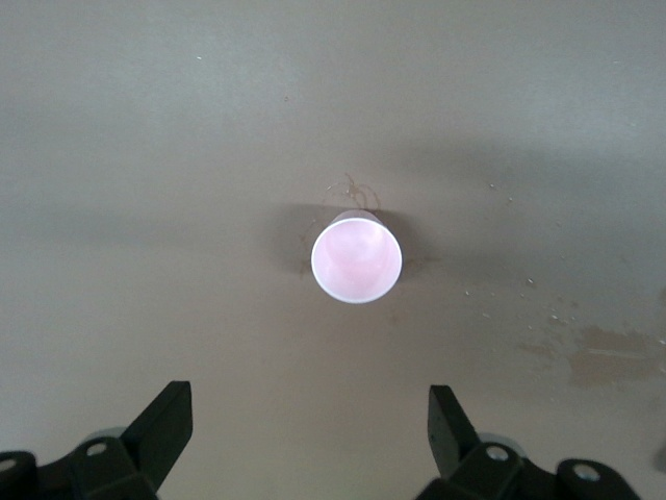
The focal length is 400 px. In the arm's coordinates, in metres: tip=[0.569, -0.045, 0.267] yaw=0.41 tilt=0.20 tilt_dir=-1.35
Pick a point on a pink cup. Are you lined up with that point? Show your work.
Pink cup: at (357, 257)
Spot straight below the gripper: (335, 241)
Gap right in the image ~ 0.022 m
Gap up in the image ~ -0.018 m
Image right, in the arm's axes = (cos(yaw), sin(yaw)) = (cos(0.41), sin(0.41)) = (0.917, 0.399)
Image up, in the arm's axes = (-sin(yaw), cos(yaw)) = (-0.399, 0.917)
Move = gap right * image right + gap up * image up = 0.022 * (0.917, 0.399) + (-0.018) * (-0.399, 0.917) = (0.027, -0.008) m
New position = tip + move = (0.569, -0.045) + (0.027, -0.008) = (0.596, -0.053) m
Length of the move = sqrt(0.027**2 + (-0.008)**2) = 0.028 m
Lined up (within 0.02 m)? 0.028 >= 0.02, so no
